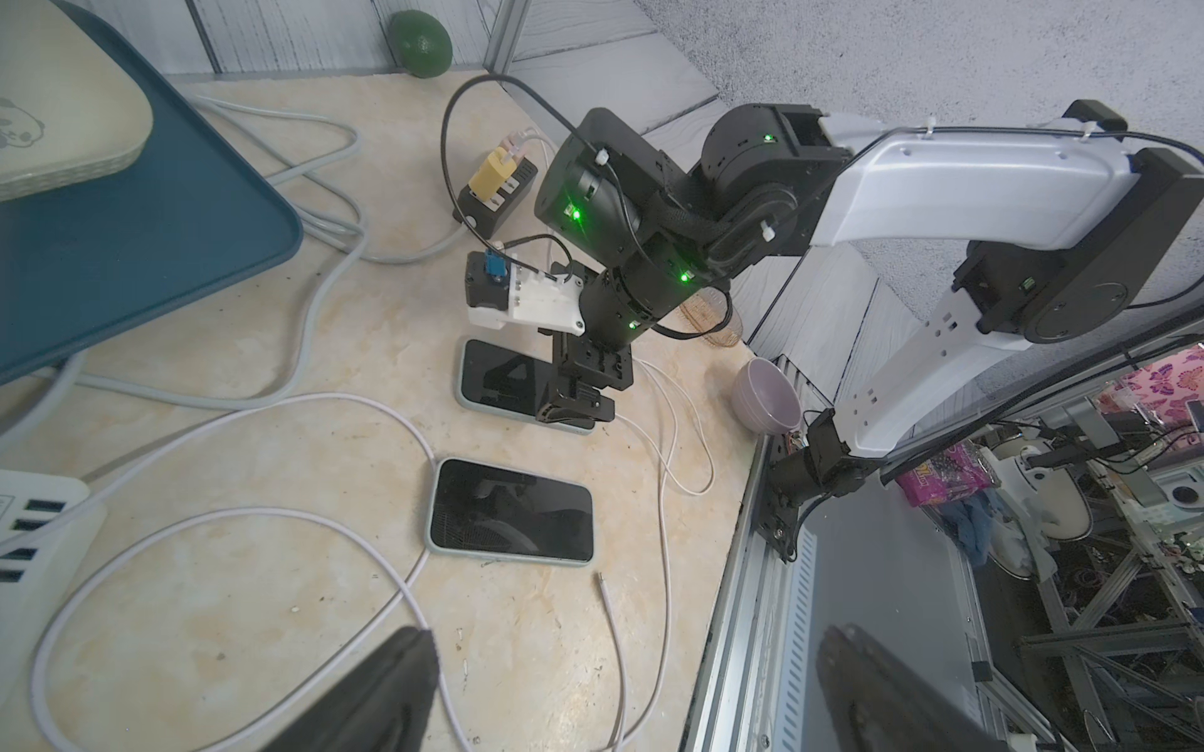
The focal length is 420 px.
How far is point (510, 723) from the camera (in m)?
0.294
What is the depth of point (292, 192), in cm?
38.3
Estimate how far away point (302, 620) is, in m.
0.258
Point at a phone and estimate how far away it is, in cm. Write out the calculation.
Location: (503, 512)
Edge pixels: (431, 502), (593, 528)
Apparent span = √((593 - 431)² + (528 - 502)²) = 164 px
Actual span ≈ 14.5 cm
Distance = focal length × actual span / apparent span = 420 × 14.5 / 164 = 37.1 cm
